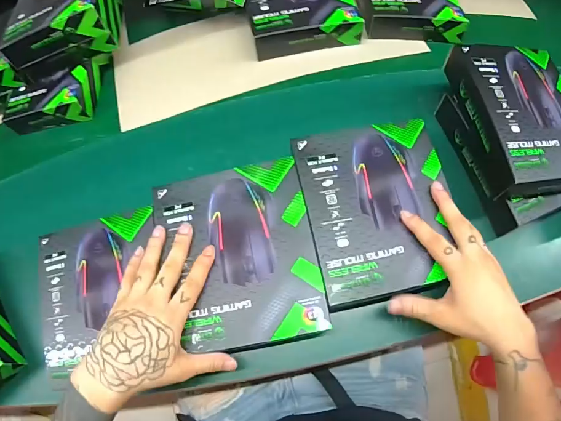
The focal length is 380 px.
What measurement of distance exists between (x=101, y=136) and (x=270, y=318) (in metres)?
0.368

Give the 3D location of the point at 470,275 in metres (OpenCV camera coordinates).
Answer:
(0.179, 0.056, 0.319)

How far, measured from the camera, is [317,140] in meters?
0.406

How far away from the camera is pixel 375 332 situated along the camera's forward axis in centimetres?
38.9

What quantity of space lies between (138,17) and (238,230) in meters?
0.486

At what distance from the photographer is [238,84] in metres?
0.502

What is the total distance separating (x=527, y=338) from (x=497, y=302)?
0.052 meters

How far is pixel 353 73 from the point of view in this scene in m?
0.500

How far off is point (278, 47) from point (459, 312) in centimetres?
40.8

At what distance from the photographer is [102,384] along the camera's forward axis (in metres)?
0.266

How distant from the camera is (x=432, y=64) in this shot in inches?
19.91

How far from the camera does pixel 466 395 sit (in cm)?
96.7

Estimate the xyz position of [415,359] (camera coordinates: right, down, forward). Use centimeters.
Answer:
(22.6, 23.9, 55.8)

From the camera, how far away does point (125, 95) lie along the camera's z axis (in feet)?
1.681

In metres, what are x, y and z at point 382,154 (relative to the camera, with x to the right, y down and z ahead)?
(0.110, -0.063, 0.399)

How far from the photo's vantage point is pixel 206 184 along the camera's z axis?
39.7 cm
